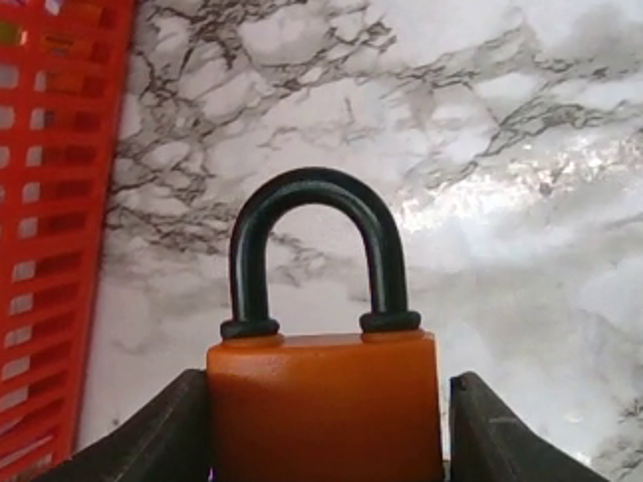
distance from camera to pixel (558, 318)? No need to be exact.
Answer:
27 centimetres
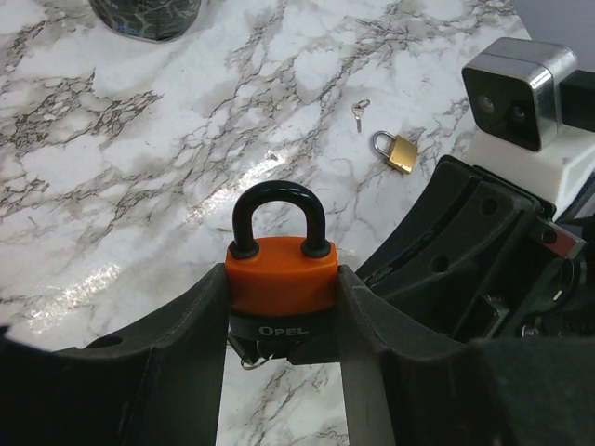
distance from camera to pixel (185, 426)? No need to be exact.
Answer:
9 centimetres
